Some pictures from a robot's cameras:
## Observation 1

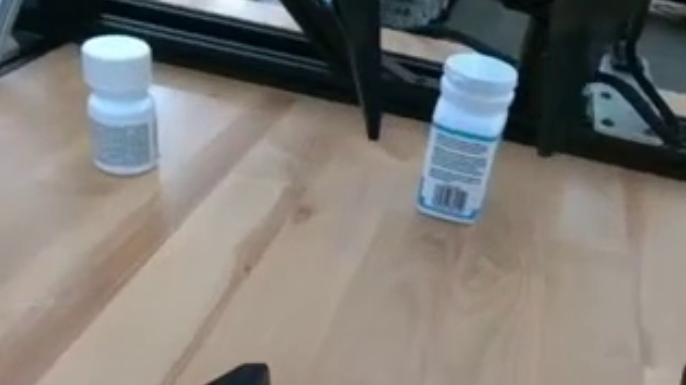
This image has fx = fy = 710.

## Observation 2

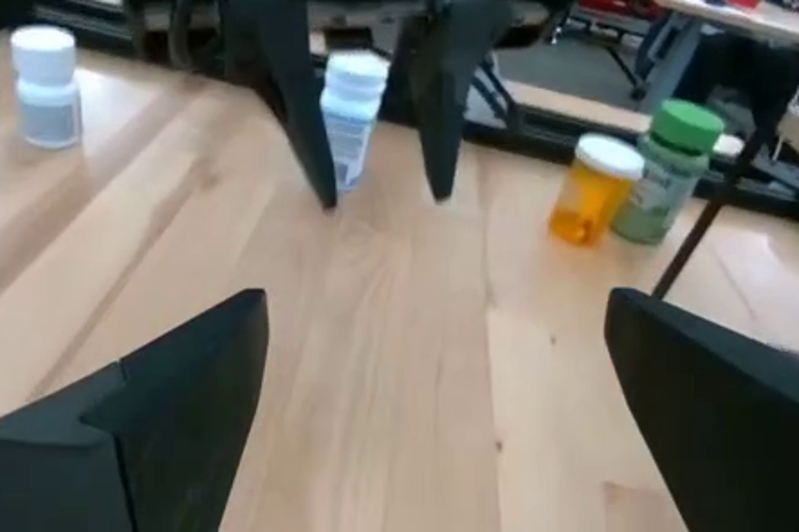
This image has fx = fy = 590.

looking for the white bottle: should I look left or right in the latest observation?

left

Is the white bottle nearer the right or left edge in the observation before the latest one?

right

